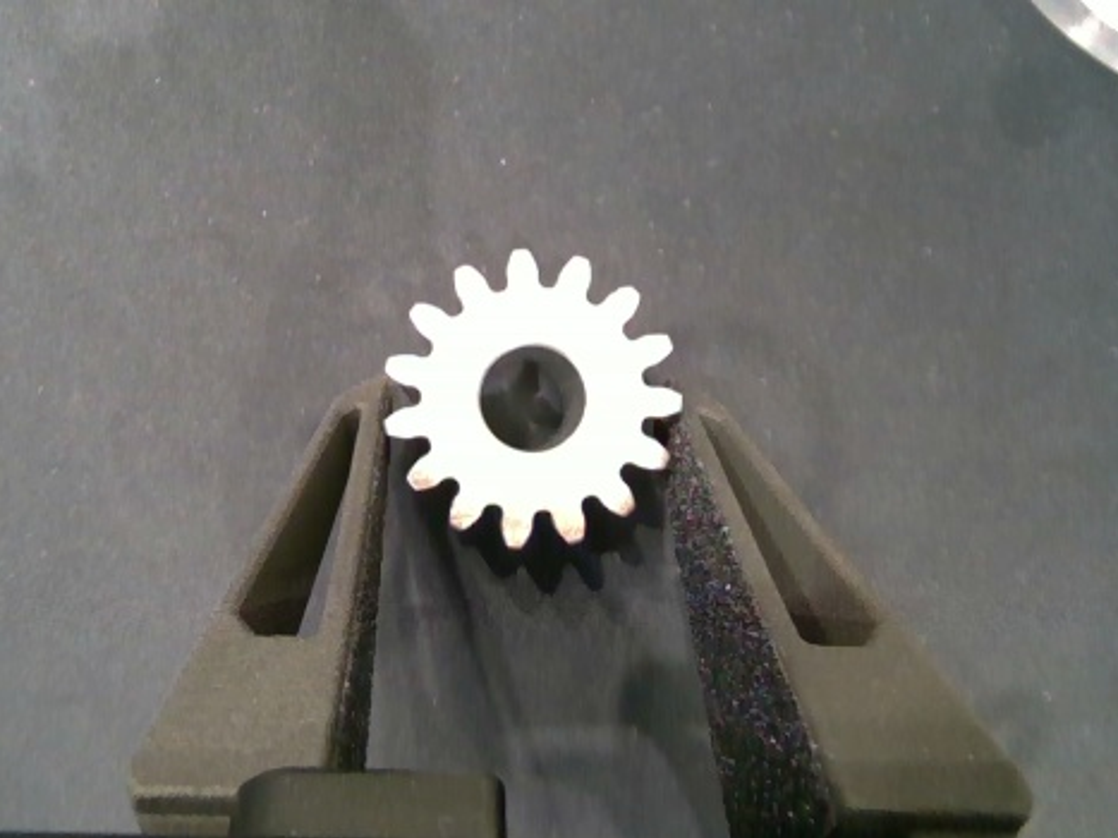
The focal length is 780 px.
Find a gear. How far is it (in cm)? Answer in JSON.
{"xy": [535, 331], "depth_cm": 11.5}
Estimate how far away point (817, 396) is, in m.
0.139
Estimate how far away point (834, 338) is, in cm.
13.9
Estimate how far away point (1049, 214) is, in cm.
14.0
